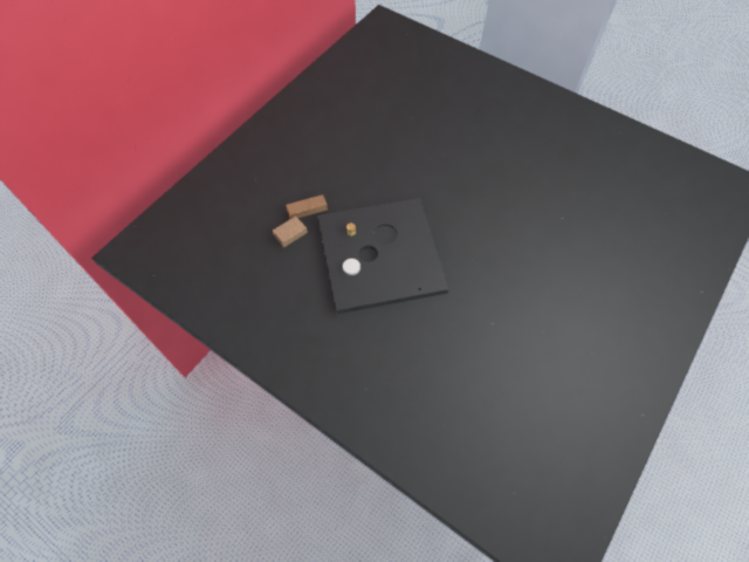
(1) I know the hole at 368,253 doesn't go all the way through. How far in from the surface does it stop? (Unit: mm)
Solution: 12 millimetres
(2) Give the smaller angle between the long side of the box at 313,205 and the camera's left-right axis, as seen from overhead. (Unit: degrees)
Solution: 19°
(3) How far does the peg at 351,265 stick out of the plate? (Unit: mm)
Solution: 7 millimetres
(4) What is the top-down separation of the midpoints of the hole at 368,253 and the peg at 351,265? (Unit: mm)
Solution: 42 millimetres
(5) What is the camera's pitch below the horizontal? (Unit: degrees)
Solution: 61°
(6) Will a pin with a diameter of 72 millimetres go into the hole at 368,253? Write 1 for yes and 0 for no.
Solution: 0
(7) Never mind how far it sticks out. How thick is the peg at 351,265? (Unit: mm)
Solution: 30 millimetres
